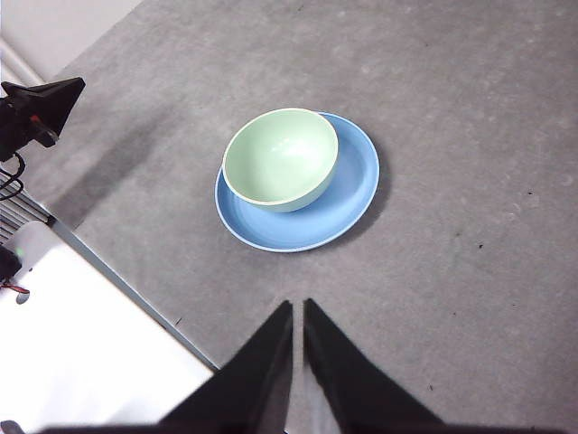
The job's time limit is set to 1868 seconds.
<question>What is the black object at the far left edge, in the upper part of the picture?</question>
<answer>It looks like part of a black mechanical device with a cable, possibly a robot gripper.</answer>
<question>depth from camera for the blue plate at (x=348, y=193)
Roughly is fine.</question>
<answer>0.47m</answer>
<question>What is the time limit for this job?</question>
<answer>1868 seconds</answer>
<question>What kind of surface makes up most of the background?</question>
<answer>A grey, speckled flat surface</answer>
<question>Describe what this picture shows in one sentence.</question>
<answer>A pale green bowl sits on a blue plate on a grey surface, with dark gripper fingers at the bottom and a white surface and black equipment at the left.</answer>
